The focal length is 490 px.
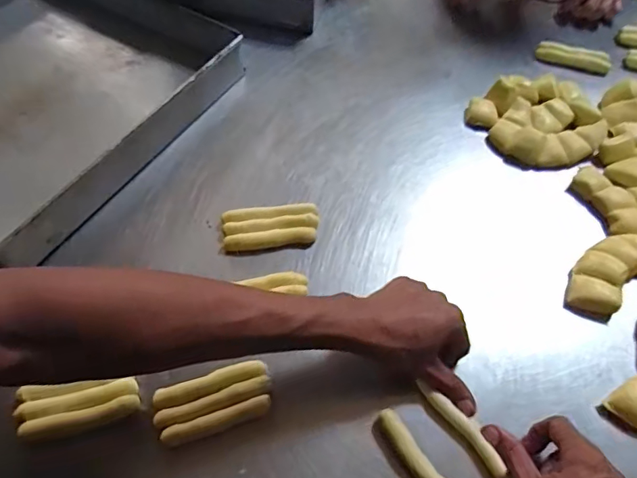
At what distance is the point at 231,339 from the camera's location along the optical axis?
0.362 m

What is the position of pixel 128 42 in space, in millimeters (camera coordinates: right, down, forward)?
(-291, -300, 748)

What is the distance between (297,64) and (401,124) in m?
0.188

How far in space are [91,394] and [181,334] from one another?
0.508ft

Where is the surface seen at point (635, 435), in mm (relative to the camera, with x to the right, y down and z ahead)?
(289, 179, 447)

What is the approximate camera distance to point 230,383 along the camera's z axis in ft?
1.461

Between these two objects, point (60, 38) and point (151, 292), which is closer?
point (151, 292)

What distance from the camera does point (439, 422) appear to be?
17.53 inches

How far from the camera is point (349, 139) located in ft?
2.126

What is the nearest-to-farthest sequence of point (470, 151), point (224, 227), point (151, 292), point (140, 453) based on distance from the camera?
1. point (151, 292)
2. point (140, 453)
3. point (224, 227)
4. point (470, 151)

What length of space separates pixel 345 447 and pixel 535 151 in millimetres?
435

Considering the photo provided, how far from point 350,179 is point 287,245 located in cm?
12.8

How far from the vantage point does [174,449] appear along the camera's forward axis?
0.428m

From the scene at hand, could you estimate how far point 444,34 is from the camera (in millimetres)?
799

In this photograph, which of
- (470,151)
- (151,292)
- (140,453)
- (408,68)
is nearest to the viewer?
(151,292)

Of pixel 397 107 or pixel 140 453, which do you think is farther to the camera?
pixel 397 107

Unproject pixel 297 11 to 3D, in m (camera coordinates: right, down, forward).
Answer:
(-0.033, -0.350, 0.755)

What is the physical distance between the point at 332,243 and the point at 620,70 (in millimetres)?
567

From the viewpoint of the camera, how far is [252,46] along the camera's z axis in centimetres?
74.9

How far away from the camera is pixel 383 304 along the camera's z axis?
1.415ft

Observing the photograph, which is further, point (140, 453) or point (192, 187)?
point (192, 187)

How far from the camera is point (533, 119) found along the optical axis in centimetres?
64.2

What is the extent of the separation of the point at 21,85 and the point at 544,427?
0.780m
